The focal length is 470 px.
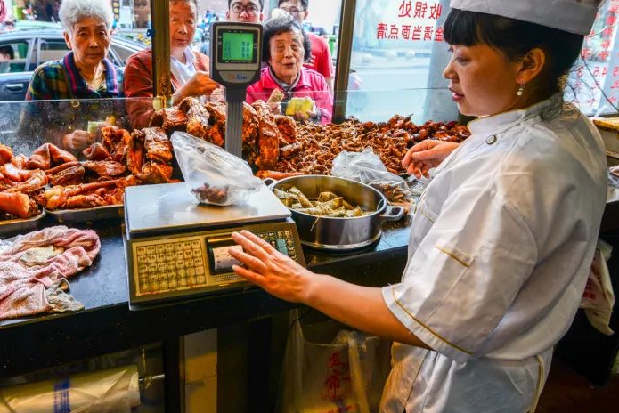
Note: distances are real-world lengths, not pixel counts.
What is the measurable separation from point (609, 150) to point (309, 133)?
2093 mm

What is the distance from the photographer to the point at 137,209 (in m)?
1.39

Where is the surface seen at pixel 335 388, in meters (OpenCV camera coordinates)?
(0.10, 0.81, 2.22)

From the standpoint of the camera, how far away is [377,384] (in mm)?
2251

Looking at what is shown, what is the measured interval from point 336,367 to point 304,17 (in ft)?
10.5

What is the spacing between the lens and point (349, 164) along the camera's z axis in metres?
2.09

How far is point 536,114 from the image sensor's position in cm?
111

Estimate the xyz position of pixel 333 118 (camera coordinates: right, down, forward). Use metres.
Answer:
(0.15, -0.57, 2.99)

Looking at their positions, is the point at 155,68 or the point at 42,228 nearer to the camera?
the point at 42,228

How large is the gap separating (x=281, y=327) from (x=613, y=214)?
5.48ft

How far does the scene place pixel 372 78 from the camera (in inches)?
254

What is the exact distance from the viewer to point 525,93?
110 centimetres

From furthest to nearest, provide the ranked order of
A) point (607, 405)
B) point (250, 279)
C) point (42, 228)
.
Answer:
point (607, 405) → point (42, 228) → point (250, 279)

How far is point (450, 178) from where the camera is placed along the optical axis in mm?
1190

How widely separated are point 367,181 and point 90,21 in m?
2.02

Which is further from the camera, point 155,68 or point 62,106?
point 155,68

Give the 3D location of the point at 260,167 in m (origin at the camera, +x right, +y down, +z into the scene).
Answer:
(-0.22, -0.18, 2.08)

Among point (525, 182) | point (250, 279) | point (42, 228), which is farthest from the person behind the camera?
point (42, 228)

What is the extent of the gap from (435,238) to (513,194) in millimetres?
178

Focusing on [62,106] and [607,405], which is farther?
[607,405]

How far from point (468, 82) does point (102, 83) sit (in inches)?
102

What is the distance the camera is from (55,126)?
201cm

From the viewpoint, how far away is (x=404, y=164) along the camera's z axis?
73.3 inches
